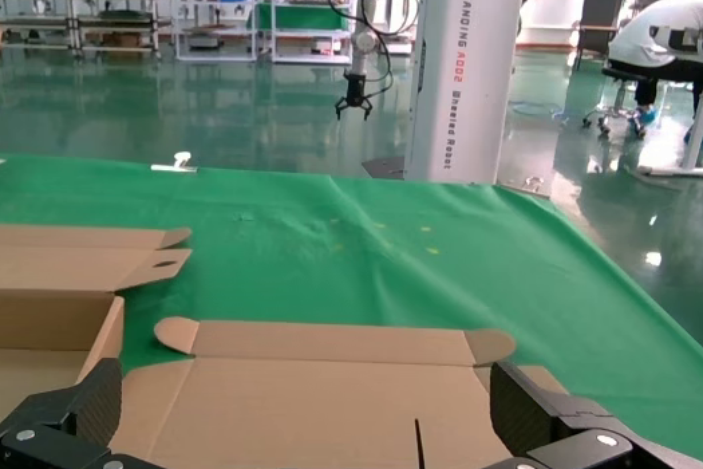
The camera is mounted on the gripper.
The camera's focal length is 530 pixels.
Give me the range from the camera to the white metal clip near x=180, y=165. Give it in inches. Depth: 34.4 inches.
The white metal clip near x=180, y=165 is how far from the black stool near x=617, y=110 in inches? Roughly 142.8 inches.
